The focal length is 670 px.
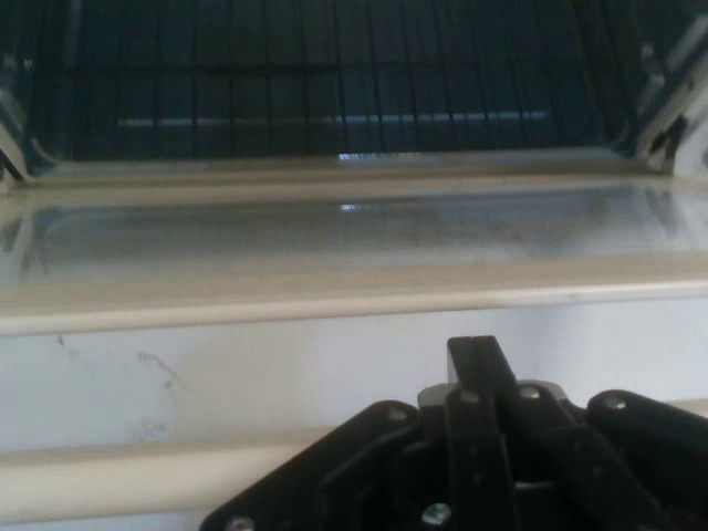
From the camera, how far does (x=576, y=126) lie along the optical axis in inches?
18.03

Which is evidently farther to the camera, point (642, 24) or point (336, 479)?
point (642, 24)

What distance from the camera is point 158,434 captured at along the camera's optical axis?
0.400 meters

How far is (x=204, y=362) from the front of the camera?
0.417m

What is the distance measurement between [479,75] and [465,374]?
0.367 meters

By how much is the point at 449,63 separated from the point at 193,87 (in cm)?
17.8

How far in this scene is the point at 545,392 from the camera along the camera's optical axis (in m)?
0.136

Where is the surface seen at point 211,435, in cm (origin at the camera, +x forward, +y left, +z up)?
(40.3, 8.6, -10.3)

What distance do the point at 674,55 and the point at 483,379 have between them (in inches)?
12.43

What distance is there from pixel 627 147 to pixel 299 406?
26.5 cm

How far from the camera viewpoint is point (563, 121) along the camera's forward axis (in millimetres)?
460

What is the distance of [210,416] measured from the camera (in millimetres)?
407

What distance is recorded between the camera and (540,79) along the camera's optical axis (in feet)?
1.540

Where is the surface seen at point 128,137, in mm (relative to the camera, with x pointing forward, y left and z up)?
(436, 146, 82)

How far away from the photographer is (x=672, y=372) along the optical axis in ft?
1.431

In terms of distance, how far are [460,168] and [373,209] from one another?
5.9 cm

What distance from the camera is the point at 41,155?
396 millimetres

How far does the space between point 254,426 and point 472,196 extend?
19.6cm

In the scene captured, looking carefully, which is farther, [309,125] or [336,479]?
[309,125]

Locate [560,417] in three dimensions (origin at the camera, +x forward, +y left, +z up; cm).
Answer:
(12.6, -3.8, -2.9)
